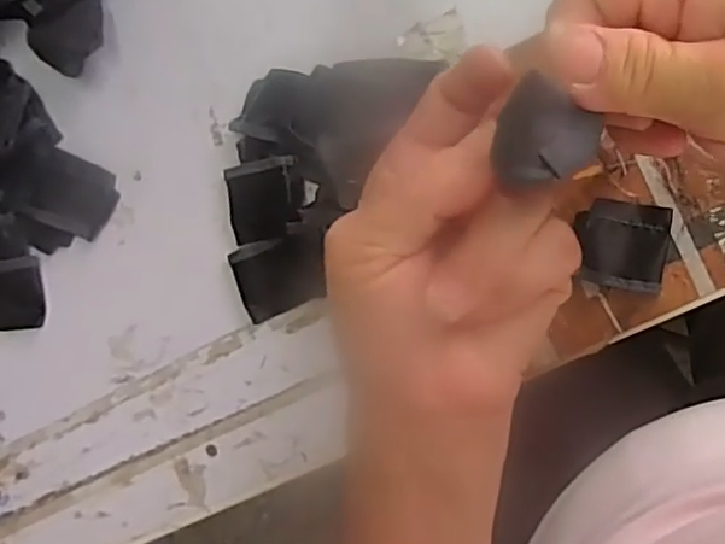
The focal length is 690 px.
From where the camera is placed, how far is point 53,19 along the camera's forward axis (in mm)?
474

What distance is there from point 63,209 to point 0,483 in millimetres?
192

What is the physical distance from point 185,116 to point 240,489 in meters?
0.242

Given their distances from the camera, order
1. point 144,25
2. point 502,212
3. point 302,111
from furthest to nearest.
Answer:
point 144,25 → point 302,111 → point 502,212

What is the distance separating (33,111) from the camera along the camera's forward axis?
50.6 cm

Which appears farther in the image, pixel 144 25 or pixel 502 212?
pixel 144 25

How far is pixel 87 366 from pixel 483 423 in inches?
14.45

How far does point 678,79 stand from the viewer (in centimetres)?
15.7

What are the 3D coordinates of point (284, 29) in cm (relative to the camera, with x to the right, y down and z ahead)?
(-4.7, -15.8, 45.2)

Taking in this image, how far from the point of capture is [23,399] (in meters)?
0.544

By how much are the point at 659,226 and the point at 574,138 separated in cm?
21.7

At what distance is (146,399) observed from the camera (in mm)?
504

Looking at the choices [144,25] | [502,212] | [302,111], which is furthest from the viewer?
[144,25]

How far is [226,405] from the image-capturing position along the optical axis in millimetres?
483

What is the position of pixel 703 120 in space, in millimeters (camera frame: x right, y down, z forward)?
(86, -38, 158)

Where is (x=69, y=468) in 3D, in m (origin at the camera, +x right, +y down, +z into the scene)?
(-0.184, 0.125, 0.534)

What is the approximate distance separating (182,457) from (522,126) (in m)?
0.392

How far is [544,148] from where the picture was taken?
6.68 inches

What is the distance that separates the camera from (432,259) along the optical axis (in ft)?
0.652

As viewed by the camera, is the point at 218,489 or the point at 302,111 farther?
the point at 218,489

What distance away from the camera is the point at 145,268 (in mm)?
503

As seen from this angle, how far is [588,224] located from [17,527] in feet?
1.427
